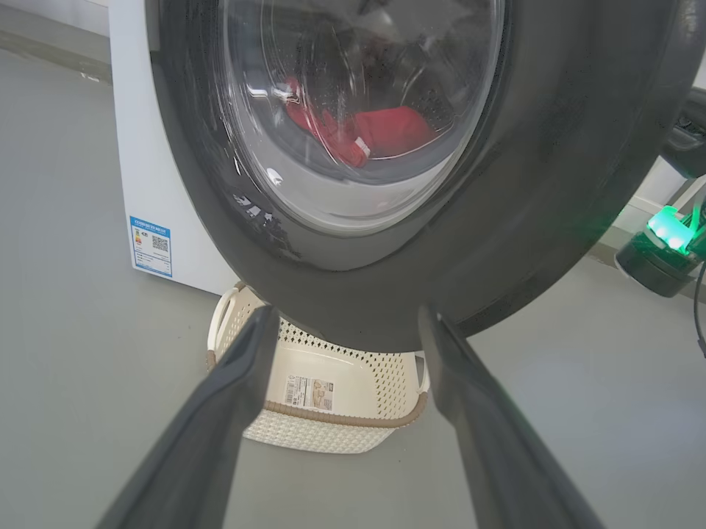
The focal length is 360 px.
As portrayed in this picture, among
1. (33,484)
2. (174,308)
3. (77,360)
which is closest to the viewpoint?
(33,484)

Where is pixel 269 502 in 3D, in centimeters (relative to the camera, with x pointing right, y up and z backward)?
(-10.5, -30.0, -44.7)

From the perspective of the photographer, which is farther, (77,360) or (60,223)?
(60,223)

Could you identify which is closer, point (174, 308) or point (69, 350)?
point (69, 350)

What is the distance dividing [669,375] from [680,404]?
9.1 centimetres

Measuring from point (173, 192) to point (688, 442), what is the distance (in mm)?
1103

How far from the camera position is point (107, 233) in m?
0.690

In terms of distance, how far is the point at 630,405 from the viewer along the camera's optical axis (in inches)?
30.15

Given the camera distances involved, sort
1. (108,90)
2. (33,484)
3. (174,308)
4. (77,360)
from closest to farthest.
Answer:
1. (33,484)
2. (77,360)
3. (174,308)
4. (108,90)

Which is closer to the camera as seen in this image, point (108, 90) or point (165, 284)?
point (165, 284)

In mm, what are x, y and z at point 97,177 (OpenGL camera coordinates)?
(-599, 204, -804)

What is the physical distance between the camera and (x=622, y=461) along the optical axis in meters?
0.649

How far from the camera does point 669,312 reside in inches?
43.77

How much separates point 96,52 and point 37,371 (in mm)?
1097

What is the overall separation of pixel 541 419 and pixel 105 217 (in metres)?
0.952

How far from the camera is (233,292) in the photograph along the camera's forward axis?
490 mm

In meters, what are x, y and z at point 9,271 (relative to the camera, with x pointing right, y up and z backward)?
(-0.576, -0.012, -0.566)

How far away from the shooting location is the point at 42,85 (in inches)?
40.19

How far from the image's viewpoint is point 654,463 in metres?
0.665

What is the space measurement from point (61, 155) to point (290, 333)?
73.9cm

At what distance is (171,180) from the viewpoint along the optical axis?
1.646 feet

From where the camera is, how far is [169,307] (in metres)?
0.612

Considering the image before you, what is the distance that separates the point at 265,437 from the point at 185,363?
0.183m
